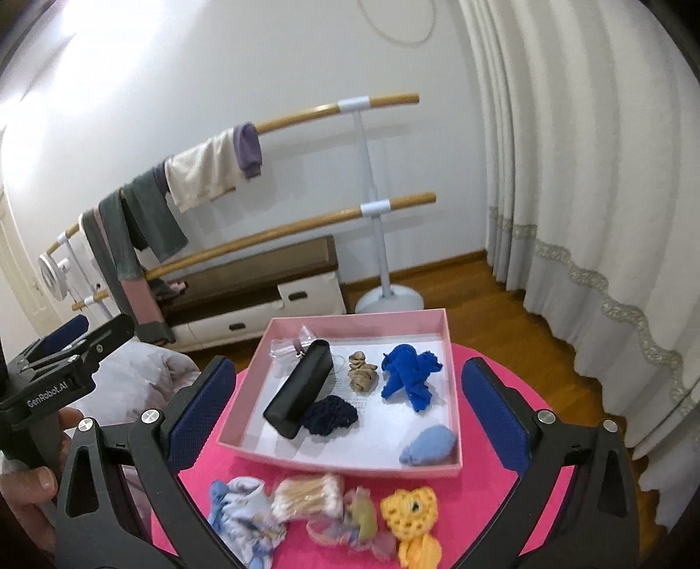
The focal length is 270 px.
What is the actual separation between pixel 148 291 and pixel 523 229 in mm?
1934

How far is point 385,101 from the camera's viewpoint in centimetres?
92.4

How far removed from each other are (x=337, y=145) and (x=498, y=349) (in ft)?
4.24

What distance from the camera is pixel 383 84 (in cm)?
109.7

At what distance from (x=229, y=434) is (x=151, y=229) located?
1158 mm

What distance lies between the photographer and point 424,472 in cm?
20.5

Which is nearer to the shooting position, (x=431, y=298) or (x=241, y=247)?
(x=241, y=247)

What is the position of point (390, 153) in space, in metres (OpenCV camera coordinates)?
(0.233, -0.689, 1.319)

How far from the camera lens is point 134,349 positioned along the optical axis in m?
0.55

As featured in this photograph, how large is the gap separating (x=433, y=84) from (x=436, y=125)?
0.801 feet

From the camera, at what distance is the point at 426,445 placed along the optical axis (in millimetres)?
226

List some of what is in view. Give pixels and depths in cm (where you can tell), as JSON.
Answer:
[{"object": "clear plastic bag", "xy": [289, 346]}, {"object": "black case", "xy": [302, 388], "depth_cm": 31.6}, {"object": "round pink table", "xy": [477, 517]}, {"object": "light blue roll", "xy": [431, 447], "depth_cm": 22.2}, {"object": "pale blue cloth", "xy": [245, 517]}, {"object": "pastel cloth", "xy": [363, 519]}]

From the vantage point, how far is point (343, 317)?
16.40 inches

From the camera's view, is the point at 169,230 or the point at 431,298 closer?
the point at 169,230

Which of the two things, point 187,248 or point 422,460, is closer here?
point 422,460

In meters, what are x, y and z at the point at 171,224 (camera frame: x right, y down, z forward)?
(-0.812, -0.267, 1.045)

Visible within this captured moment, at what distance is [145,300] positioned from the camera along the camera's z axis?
1158mm

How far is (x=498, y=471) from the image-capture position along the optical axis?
0.21m
